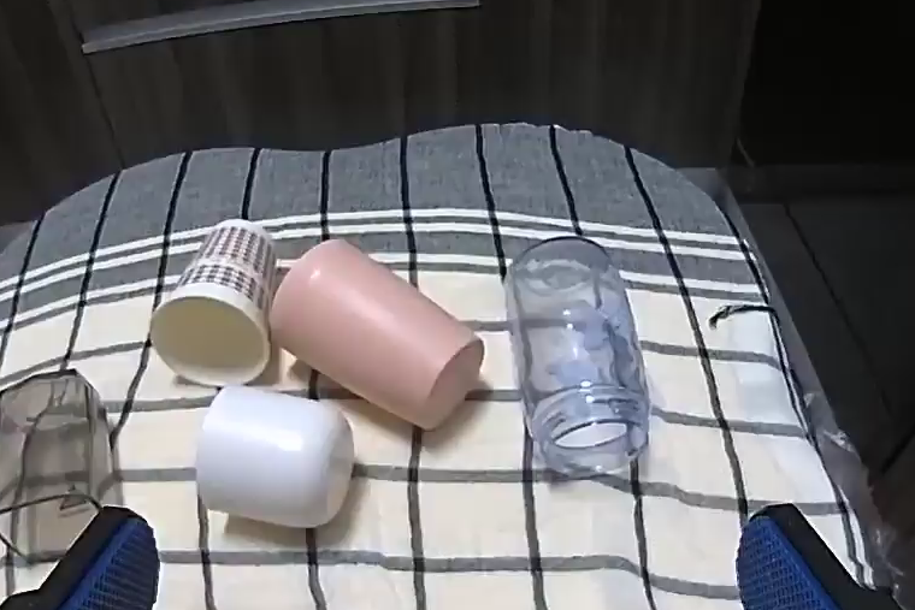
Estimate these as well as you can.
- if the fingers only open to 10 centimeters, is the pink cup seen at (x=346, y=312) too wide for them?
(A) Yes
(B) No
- (B) No
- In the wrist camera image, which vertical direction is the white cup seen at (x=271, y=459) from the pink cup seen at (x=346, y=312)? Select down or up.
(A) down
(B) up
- (A) down
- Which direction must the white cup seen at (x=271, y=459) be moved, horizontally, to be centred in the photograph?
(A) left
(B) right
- (B) right
